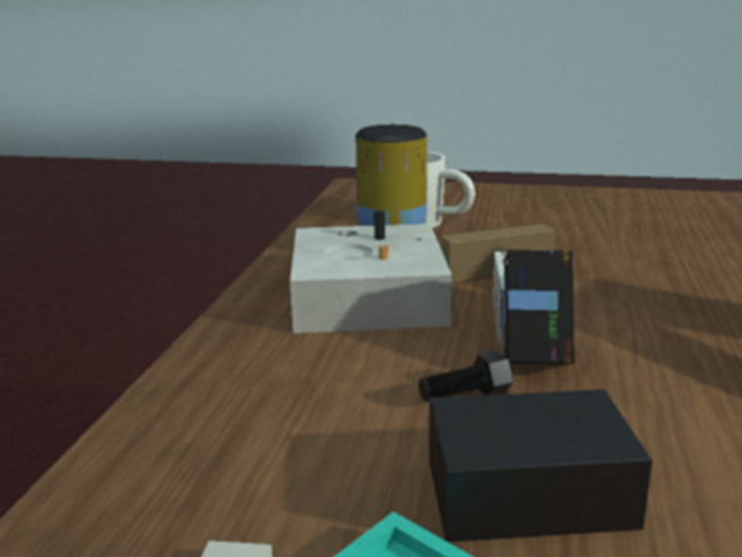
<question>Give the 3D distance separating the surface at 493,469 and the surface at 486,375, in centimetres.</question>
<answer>14</answer>
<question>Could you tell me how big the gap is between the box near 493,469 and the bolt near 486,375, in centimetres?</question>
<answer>5</answer>
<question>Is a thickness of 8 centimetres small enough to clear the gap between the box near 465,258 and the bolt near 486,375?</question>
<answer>yep</answer>
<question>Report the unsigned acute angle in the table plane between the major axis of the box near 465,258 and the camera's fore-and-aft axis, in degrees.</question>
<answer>74</answer>
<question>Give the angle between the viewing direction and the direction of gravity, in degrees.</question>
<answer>68</answer>
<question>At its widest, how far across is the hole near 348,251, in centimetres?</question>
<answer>4</answer>
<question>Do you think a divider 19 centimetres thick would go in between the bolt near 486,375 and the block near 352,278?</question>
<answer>nope</answer>
